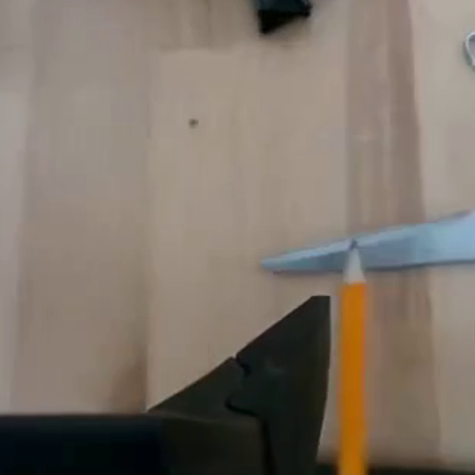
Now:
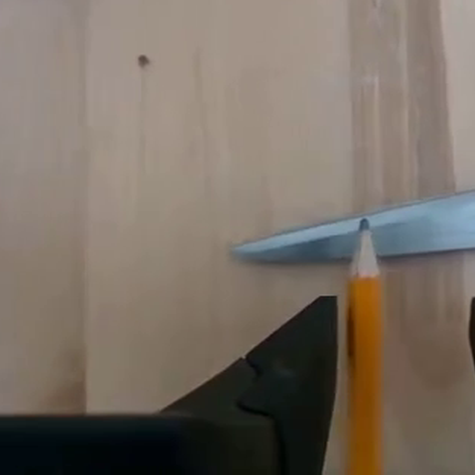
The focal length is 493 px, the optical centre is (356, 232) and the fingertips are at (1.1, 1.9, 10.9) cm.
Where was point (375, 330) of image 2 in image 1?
[362, 327]
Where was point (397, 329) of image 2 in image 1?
[378, 325]
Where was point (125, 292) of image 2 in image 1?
[176, 296]
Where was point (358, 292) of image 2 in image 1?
[348, 296]
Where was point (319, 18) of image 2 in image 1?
[324, 93]
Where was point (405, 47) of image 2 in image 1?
[388, 112]
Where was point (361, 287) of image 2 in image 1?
[351, 292]
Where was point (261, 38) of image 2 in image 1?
[282, 107]
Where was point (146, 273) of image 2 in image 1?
[192, 282]
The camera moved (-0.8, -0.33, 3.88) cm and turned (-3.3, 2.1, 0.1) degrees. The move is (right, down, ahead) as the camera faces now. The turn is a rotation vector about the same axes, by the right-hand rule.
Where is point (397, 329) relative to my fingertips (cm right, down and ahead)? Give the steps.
In image 1: (378, 325)
Lens distortion: small
Without the rotation = (378, 325) rotated by (3.3, -2.1, -0.1) degrees = (360, 296)
Disparity in x = 360 - 397 = -37 px
Pixels from centre = 360 - 356 = 4 px
Depth = (focal length · move right - pixels from centre · move ahead) / disparity = (493 · (-0.8) - 4 · 3.88) / (-37) = (-394.4 - 15.52) / (-37) = -409.92 / (-37) = 11.1 cm
Right of the camera = (x - centre x) · depth / focal length = (397 - 356) · 11.1 / 493 = 0.9 cm
Down from the camera = (y - centre y) · depth / focal length = (329 - 232) · 11.1 / 493 = 2.2 cm
Offset = (right, down, depth) - fingertips = (0.9, 2.2, 11.1) - (1.1, 1.9, 10.9) = (-0.2, 0.3, 0.2) cm
Is that point where the fingertips would close? yes
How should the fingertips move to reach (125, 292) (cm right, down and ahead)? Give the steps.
In image 1: (176, 296)
Lens distortion: small
Without the rotation = (176, 296) rotated by (3.3, -2.1, -0.1) degrees = (156, 268)
Disparity in x = 156 - 125 = 31 px
Pixels from centre = 156 - 356 = -200 px
Depth = (focal length · move right - pixels from centre · move ahead) / disparity = (493 · (-0.8) - (-200) · 3.88) / 31 = (-394.4 - (-776)) / 31 = 381.6 / 31 = 12.3 cm
Right of the camera = (x - centre x) · depth / focal length = (125 - 356) · 12.3 / 493 = -5.8 cm
Down from the camera = (y - centre y) · depth / focal length = (292 - 232) · 12.3 / 493 = 1.5 cm
Offset = (right, down, depth) - fingertips = (-5.8, 1.5, 12.3) - (1.1, 1.9, 10.9) = (-6.9, -0.4, 1.4) cm
Is that point where the fingertips would close? no
